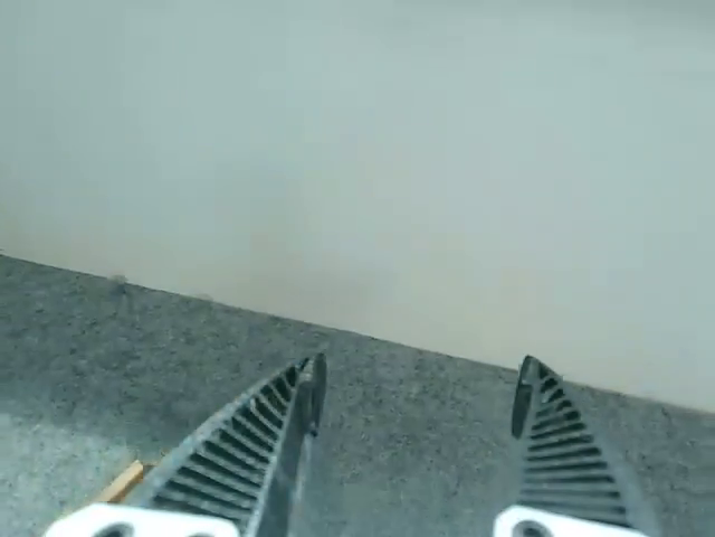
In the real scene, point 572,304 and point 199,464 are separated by 246 mm, point to point.
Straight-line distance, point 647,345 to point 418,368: 132 mm.
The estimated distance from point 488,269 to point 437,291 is 34 mm.
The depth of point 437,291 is 301 mm.
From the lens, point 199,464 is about 86 mm away.
